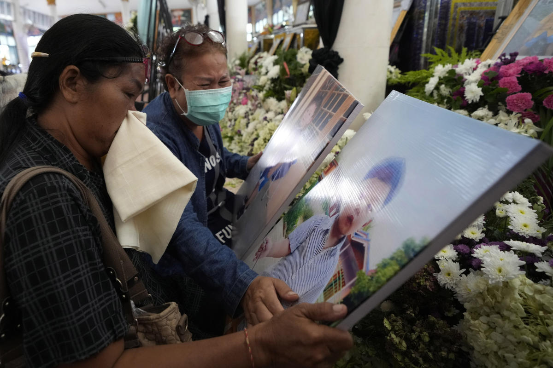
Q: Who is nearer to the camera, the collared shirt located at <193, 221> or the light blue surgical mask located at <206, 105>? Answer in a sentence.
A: The collared shirt is closer.
